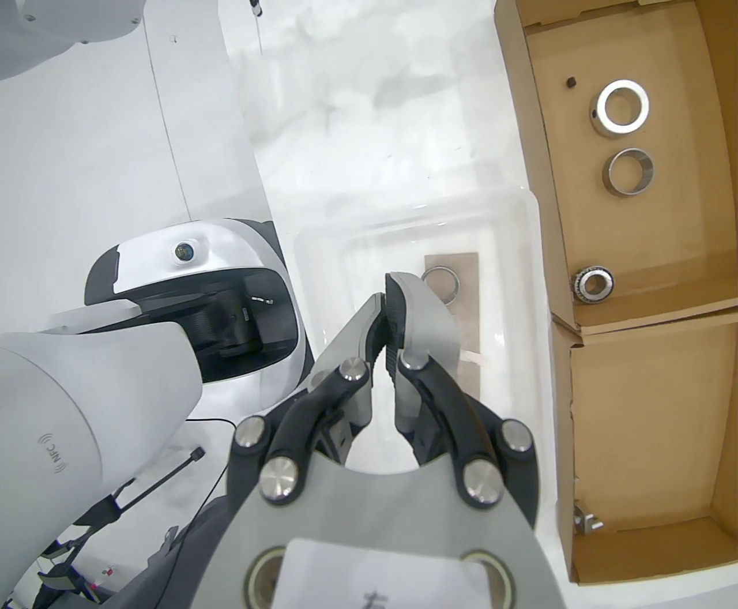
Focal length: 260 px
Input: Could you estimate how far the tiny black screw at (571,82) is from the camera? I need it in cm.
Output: Around 25.1 cm.
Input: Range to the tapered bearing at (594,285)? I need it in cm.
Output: That's 28.6 cm.
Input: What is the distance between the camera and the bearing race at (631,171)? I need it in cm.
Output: Looks like 26.2 cm.
